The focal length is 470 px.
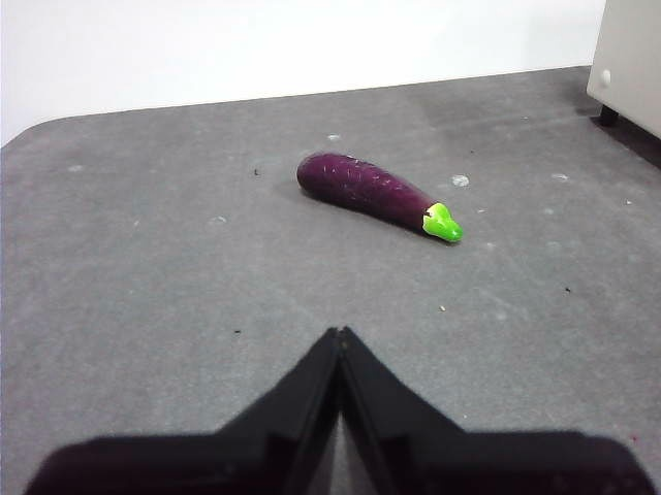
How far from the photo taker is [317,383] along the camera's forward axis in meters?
0.096

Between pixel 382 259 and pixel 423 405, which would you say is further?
pixel 382 259

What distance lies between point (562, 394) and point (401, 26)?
58.9 centimetres

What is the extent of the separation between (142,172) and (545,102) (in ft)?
1.649

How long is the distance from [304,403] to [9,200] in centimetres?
51.9

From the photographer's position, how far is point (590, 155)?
47.2 centimetres

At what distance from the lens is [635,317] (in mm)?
286

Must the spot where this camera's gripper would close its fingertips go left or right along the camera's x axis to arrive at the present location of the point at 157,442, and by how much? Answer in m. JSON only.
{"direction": "left", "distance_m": 0.023}

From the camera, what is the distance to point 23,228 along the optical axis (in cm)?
43.1

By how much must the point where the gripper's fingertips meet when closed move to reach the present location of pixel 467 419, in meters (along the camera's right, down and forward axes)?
(0.064, 0.057, 0.113)

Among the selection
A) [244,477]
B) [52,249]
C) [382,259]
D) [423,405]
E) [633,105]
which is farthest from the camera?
[633,105]

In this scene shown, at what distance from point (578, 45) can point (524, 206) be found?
477mm

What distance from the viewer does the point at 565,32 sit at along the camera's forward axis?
71.3cm

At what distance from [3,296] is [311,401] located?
35.4 cm

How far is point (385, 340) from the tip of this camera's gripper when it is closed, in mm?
166

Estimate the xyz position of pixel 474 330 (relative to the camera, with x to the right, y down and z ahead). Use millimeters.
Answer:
(83, 50, 286)

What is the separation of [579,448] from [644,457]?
208 mm

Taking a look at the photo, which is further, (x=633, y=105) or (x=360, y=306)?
(x=633, y=105)

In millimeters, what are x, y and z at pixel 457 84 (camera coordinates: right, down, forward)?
(178, -246, 705)

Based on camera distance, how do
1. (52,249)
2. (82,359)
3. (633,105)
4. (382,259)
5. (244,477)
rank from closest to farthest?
(244,477) < (82,359) < (382,259) < (52,249) < (633,105)

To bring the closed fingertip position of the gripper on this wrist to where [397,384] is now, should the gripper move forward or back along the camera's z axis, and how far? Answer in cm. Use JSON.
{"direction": "back", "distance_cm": 2.8}

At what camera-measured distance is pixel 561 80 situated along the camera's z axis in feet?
2.223

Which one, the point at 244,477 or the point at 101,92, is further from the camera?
the point at 101,92

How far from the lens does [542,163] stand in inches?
18.38

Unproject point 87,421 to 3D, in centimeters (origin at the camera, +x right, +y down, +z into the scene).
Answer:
(-13.4, 9.3, 25.2)

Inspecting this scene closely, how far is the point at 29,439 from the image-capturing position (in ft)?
0.800

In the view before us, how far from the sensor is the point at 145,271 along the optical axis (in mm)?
361
